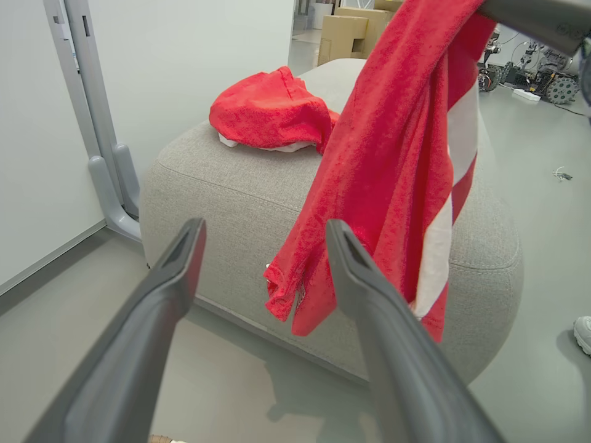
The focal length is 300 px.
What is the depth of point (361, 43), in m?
2.567
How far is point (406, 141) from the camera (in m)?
0.183
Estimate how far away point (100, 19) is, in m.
0.570
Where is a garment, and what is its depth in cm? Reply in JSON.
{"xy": [392, 183], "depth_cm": 19.7}
